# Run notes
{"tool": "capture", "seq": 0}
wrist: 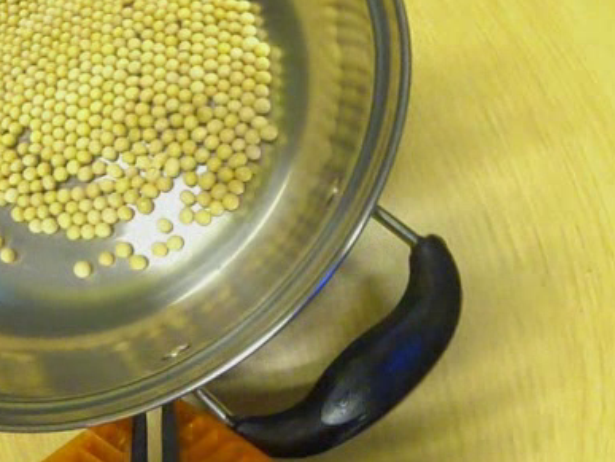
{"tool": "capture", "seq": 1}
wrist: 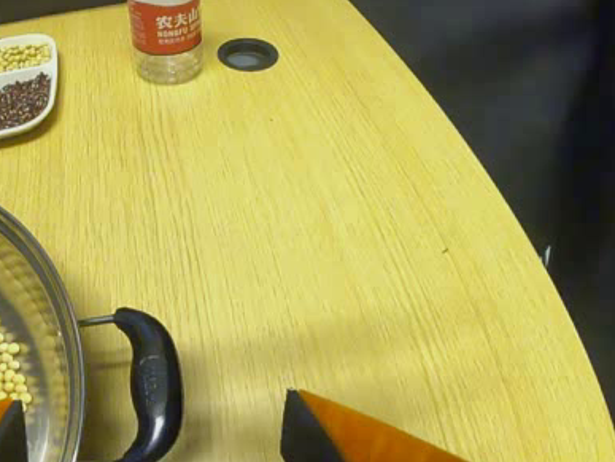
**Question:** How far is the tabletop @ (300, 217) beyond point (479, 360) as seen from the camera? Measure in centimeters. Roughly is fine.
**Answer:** 5 cm

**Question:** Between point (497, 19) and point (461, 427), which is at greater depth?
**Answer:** point (497, 19)

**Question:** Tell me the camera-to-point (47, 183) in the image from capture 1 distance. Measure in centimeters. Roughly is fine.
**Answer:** 32 cm

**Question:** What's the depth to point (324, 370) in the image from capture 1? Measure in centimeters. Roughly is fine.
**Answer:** 26 cm

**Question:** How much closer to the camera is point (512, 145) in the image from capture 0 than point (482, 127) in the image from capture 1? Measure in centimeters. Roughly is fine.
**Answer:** 41 cm

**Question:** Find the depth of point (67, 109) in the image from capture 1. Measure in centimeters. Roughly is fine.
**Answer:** 37 cm

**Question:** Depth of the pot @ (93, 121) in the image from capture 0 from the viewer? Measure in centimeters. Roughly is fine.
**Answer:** 18 cm

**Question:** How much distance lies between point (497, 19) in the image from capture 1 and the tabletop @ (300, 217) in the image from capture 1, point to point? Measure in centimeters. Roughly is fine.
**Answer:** 42 cm

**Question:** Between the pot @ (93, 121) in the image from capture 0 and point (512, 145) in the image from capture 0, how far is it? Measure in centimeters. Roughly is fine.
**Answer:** 18 cm

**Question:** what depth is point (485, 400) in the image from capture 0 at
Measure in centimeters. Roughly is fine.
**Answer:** 20 cm

